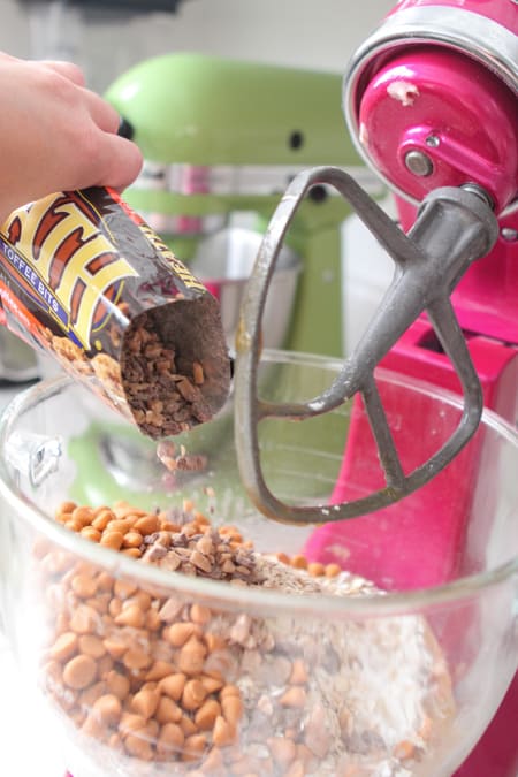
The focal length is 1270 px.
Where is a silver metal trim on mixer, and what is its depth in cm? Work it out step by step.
Pixel: (236, 180)
Endpoints: (137, 180), (379, 180)
Size in pixels = 379 - 137 = 242 px
Physical size ≈ 19.2 cm
Distance from the camera = focal length · physical size / size in pixels = 1270 · 19.2 / 242 = 100.8 cm
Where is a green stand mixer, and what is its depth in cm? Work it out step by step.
Pixel: (216, 184)
Endpoints: (158, 499), (261, 67)
Size in pixels = √((261 - 158)² + (499 - 67)²) = 444 px
Physical size ≈ 35.7 cm
Distance from the camera = focal length · physical size / size in pixels = 1270 · 35.7 / 444 = 102.1 cm
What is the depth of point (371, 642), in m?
0.67
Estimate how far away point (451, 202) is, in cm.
69.1
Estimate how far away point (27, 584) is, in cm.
70.3
